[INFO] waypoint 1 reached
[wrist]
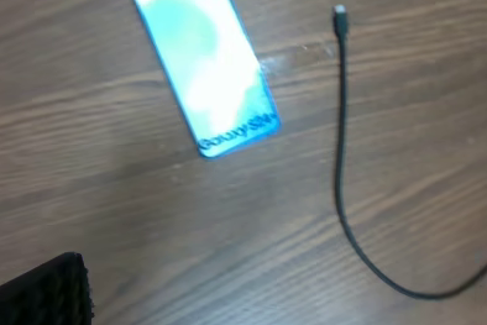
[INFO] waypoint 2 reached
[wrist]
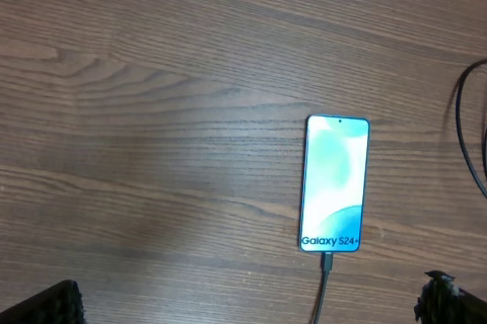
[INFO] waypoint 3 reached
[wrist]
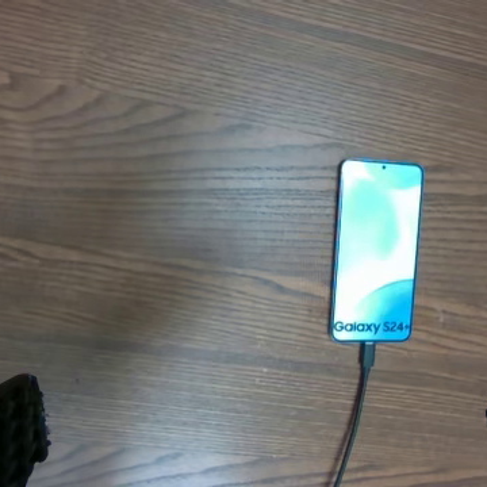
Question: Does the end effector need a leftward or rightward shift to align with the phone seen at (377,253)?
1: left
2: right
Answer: 2: right

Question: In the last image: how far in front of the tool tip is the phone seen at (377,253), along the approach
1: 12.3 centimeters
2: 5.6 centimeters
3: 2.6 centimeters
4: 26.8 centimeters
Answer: 4: 26.8 centimeters

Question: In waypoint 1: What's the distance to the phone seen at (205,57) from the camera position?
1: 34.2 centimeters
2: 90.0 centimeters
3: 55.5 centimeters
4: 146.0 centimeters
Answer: 1: 34.2 centimeters

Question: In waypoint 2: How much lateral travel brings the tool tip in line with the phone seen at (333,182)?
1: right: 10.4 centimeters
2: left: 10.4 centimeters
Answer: 1: right: 10.4 centimeters

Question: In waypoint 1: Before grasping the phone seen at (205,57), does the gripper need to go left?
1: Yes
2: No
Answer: 1: Yes

